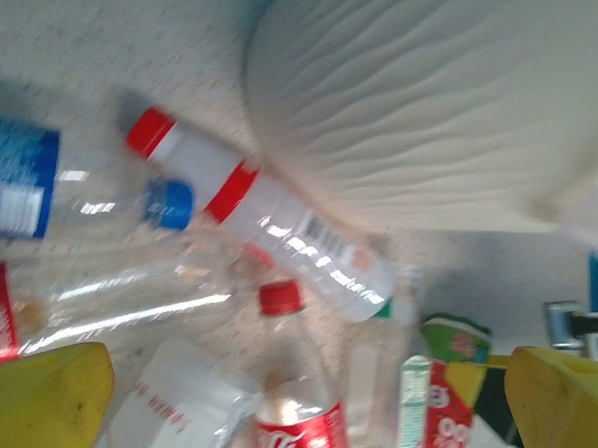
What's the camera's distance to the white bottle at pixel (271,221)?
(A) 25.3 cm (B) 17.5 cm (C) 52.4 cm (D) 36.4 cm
(A) 25.3 cm

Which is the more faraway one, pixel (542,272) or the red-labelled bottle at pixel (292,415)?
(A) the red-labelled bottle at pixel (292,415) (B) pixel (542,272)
(B) pixel (542,272)

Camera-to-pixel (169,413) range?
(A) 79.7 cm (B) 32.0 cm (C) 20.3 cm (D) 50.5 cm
(C) 20.3 cm

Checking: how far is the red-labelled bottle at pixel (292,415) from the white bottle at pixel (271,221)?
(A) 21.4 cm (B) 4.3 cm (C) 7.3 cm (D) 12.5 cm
(D) 12.5 cm

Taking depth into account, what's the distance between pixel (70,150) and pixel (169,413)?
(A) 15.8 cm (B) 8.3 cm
(A) 15.8 cm

